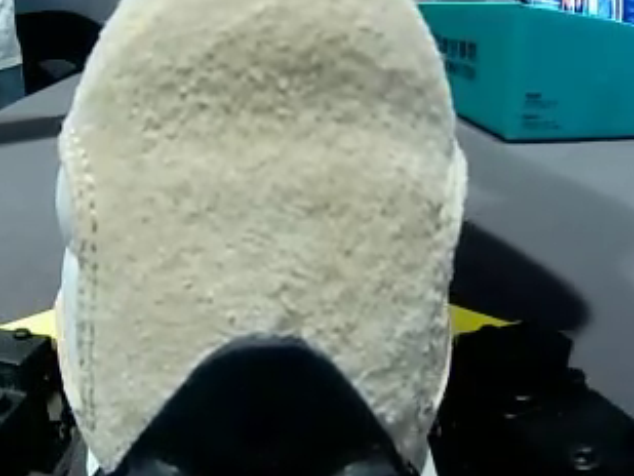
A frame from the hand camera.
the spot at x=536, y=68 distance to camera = 37.5 cm.
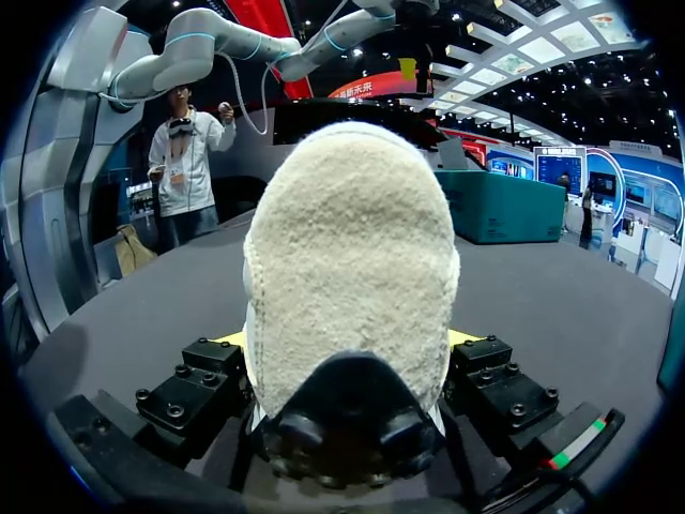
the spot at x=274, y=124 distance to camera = 236.0 cm.
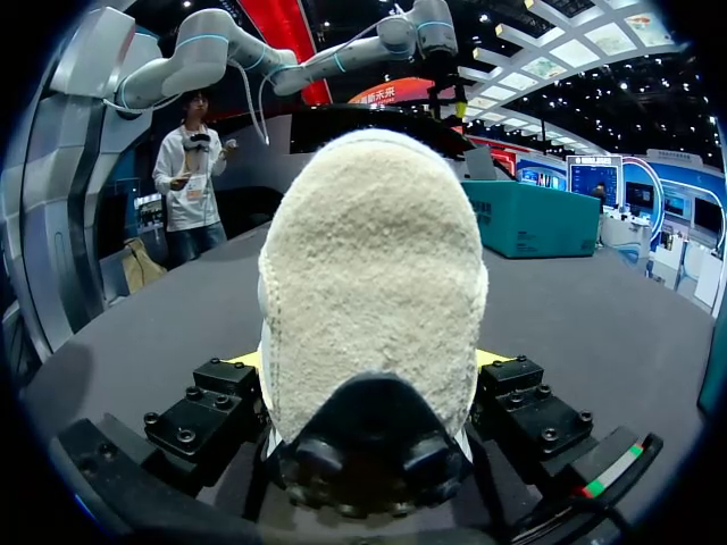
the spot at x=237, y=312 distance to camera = 21.8 cm.
